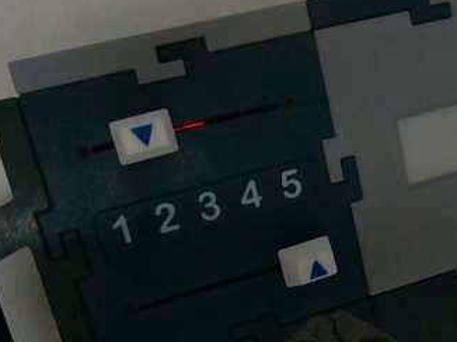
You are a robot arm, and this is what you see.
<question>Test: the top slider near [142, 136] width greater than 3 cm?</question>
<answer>No</answer>
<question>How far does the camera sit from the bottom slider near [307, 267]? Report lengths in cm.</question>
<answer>About 20.8 cm</answer>
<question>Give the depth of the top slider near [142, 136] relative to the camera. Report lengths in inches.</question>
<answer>About 7.3 in</answer>
